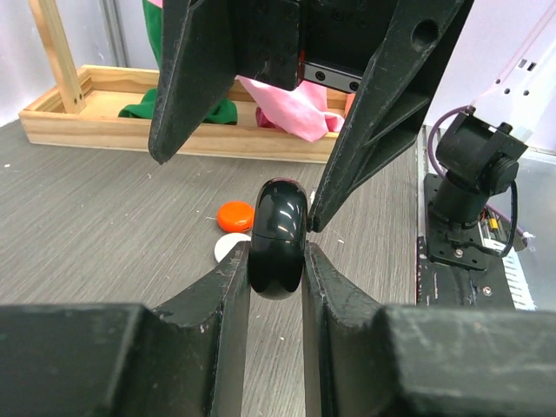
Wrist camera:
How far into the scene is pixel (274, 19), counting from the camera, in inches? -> Approx. 6.5 inches
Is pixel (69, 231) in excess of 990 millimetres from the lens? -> No
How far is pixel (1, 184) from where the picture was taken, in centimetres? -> Approx. 46.8 centimetres
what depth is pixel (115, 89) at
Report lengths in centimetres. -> Approx. 70.7 centimetres
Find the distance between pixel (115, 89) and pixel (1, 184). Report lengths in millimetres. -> Approx. 325 millimetres
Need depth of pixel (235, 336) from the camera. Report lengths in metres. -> Approx. 0.093 metres
